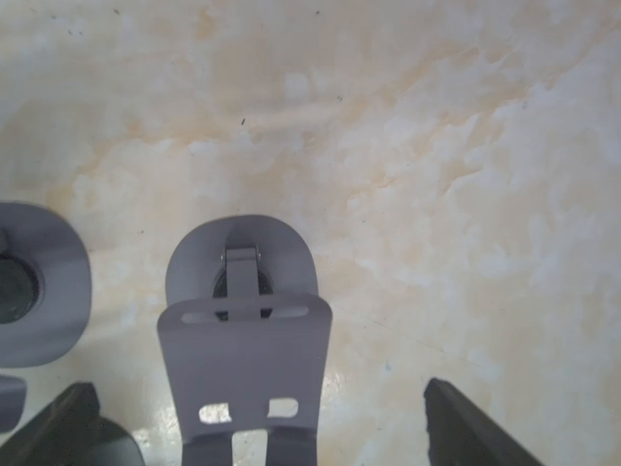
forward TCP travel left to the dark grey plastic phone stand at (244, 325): 0.8 inches.
